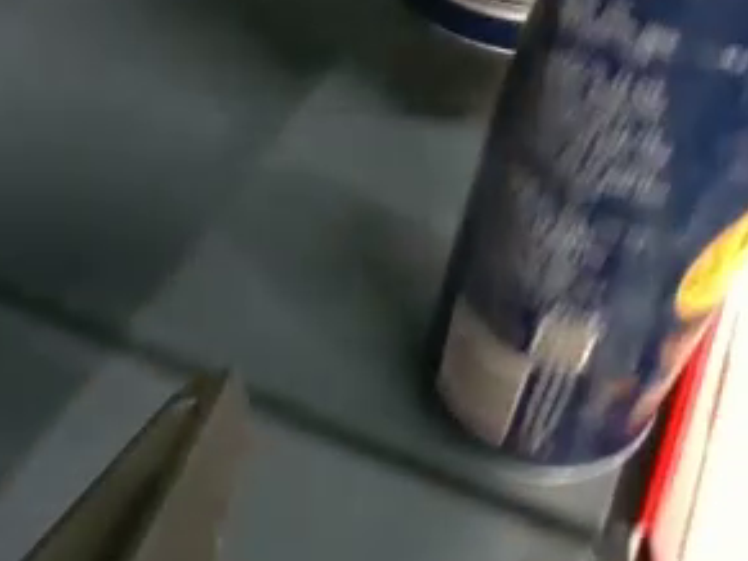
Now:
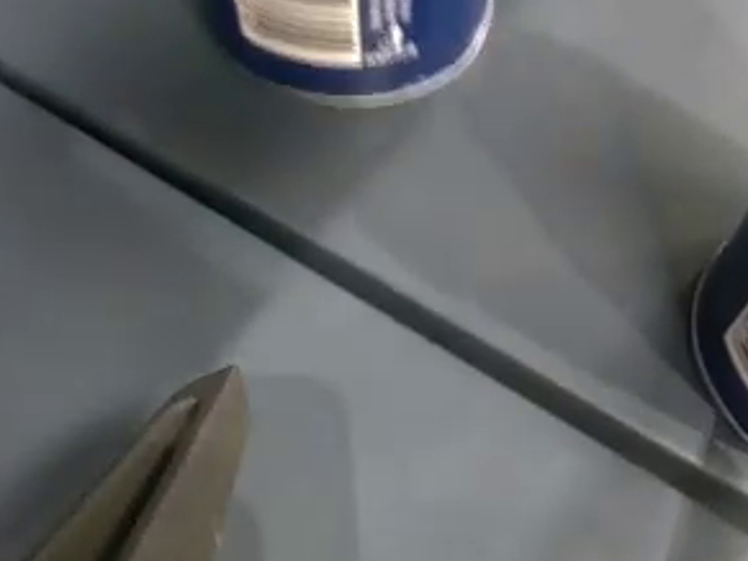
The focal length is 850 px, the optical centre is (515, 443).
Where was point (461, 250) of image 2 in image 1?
[244, 332]
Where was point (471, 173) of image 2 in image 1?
[249, 275]
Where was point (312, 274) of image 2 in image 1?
[126, 359]
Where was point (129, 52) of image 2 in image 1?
out of view
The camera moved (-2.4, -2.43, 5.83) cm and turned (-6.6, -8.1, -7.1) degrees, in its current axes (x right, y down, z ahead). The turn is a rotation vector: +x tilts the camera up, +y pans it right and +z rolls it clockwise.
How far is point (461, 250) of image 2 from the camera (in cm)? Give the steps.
Match in image 1: (244, 332)
Lens distortion: small
Corrected for the turn = (244, 332) rotated by (6.6, 8.1, 7.1) degrees = (388, 211)
Parallax in x = 388 - 461 = -73 px
Pixels from centre = 388 - 515 = -127 px
Depth = (focal length · move right - pixels from centre · move ahead) / parallax = (850 · (-2.4) - (-127) · 5.83) / (-73) = (-2040 - (-740.41)) / (-73) = -1299.59 / (-73) = 17.8 cm
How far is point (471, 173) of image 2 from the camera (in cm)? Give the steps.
Match in image 1: (249, 275)
Lens distortion: small
Corrected for the turn = (249, 275) rotated by (6.6, 8.1, 7.1) degrees = (398, 153)
Parallax in x = 398 - 471 = -73 px
Pixels from centre = 398 - 515 = -117 px
Depth = (focal length · move right - pixels from centre · move ahead) / parallax = (850 · (-2.4) - (-117) · 5.83) / (-73) = (-2040 - (-682.11)) / (-73) = -1357.89 / (-73) = 18.6 cm
